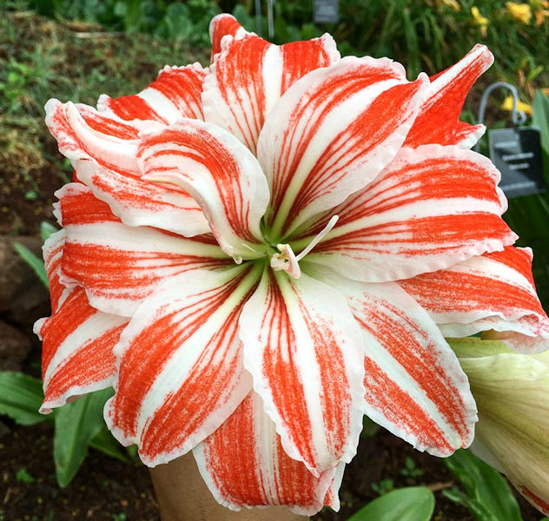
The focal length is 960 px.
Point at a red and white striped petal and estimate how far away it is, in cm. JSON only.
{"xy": [416, 218], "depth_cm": 35.2}
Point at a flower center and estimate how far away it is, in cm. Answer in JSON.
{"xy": [292, 258], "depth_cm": 34.7}
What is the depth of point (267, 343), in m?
0.344
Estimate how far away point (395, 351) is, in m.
0.350
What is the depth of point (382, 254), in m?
0.355
